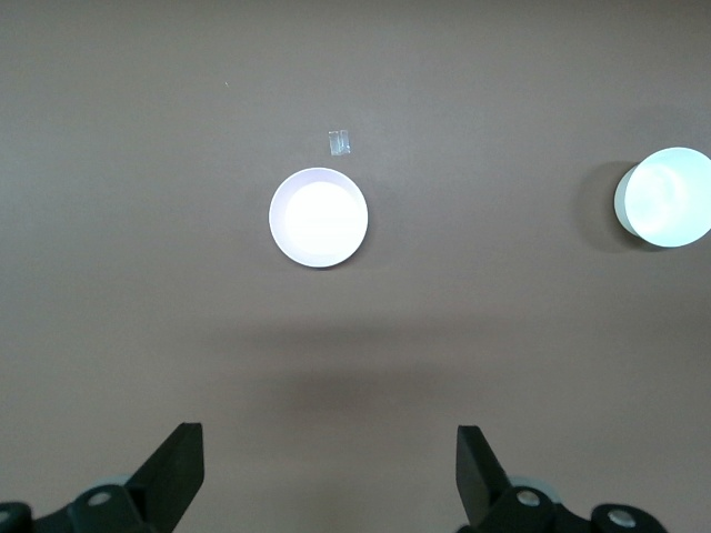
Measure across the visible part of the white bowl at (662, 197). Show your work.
Real size ≈ 11.6 cm
Opposite edges: (662, 150), (662, 245)
Size in pixels = 245 − 150 = 95 px
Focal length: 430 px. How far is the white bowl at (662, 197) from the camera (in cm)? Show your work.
Depth = focal length × real size / size in pixels = 430 × 11.6 / 95 = 52.5 cm
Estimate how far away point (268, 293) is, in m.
0.575
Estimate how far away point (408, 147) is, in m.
0.550
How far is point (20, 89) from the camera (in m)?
0.545
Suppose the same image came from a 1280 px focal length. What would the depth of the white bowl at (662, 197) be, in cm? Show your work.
Depth = focal length × real size / size in pixels = 1280 × 11.6 / 95 = 156.3 cm
